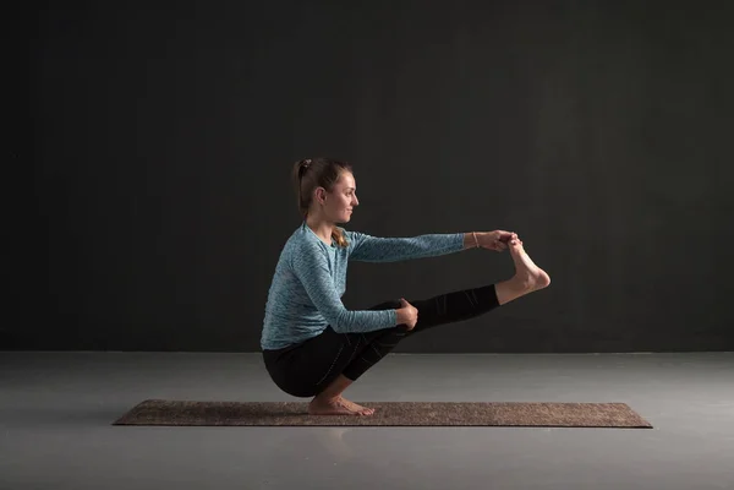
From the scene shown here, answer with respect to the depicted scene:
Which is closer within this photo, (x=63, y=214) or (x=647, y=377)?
(x=647, y=377)

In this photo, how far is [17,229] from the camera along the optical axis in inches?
221

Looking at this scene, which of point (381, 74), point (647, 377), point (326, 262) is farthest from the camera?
point (381, 74)

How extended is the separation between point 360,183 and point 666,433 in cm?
248

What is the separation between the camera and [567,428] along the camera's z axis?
3.55m

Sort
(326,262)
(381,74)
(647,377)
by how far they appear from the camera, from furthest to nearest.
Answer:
(381,74) > (647,377) > (326,262)

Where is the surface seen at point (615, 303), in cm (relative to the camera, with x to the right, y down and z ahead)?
(123, 29, 557)

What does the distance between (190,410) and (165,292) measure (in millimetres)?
1833

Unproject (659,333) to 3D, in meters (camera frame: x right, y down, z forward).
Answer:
(1.45, 0.44, 5.56)

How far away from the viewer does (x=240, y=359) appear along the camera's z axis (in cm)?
534

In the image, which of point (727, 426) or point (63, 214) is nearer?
point (727, 426)

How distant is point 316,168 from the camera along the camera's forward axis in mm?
3662

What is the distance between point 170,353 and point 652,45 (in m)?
2.81

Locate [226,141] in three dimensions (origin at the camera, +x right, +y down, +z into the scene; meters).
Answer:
(-0.69, -0.51, 5.58)

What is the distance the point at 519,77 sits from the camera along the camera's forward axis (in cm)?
555

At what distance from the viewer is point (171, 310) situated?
5594 mm

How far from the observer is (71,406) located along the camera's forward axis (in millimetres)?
4016

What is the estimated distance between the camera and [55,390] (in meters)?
4.39

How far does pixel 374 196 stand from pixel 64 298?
5.33 feet

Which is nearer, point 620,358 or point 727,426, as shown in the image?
point 727,426

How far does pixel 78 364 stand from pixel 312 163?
6.60 feet

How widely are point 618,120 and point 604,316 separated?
3.18 feet

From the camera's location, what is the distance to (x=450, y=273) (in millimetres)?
5613
